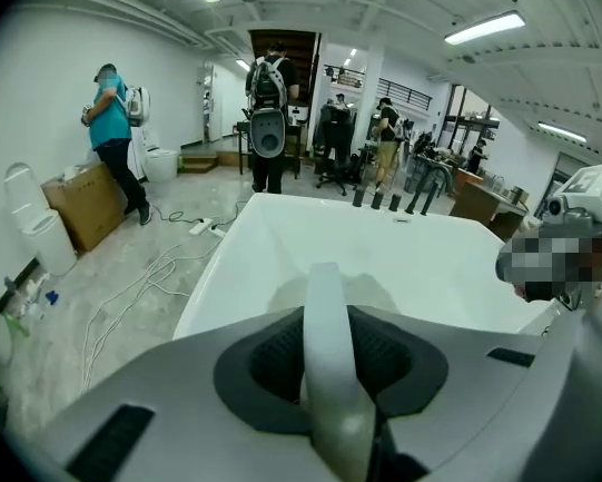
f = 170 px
Please tell me the depth of the spot at pixel (211, 271) as seen from the camera. -> 1.3 ft
Tell me the distance between the camera and the spot at pixel (216, 148). -> 10.2 ft
How far is the spot at pixel (476, 222) from where the picture was taken? -> 2.6 ft
